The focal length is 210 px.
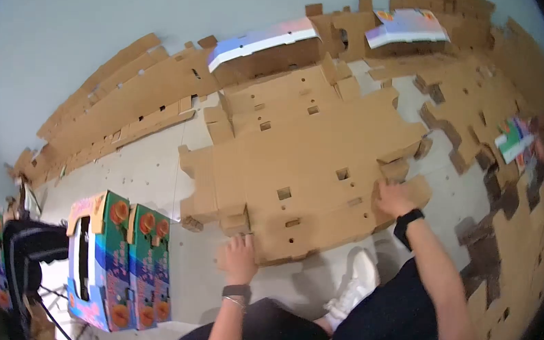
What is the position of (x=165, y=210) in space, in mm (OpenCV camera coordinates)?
(-421, 167, 747)

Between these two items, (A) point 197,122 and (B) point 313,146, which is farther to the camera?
(A) point 197,122

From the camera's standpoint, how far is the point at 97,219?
410 millimetres

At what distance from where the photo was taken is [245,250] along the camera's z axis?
48.5cm

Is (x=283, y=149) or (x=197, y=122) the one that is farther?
(x=197, y=122)

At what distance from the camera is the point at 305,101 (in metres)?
0.714

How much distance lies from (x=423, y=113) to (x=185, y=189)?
97.5 cm

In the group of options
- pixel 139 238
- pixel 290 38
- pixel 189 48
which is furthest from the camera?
pixel 189 48

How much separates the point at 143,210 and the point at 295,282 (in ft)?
1.640

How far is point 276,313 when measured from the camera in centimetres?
44.4

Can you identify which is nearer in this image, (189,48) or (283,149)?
(283,149)

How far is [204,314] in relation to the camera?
22.00 inches

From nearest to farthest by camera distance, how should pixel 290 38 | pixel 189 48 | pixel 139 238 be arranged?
pixel 139 238 → pixel 290 38 → pixel 189 48

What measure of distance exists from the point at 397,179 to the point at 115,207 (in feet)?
2.528

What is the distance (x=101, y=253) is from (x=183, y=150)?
1.501 ft

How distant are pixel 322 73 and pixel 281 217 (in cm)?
53.2

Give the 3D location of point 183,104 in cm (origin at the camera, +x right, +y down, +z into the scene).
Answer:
(-46.1, -34.0, 99.0)

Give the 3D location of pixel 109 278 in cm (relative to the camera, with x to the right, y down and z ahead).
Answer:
(-40.4, 29.1, 36.2)

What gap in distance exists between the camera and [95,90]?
2.696ft

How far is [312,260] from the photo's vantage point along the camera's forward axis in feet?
1.788

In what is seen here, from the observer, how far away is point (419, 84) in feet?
2.275

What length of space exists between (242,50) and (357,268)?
810 mm

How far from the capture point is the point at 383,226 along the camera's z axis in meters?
0.485
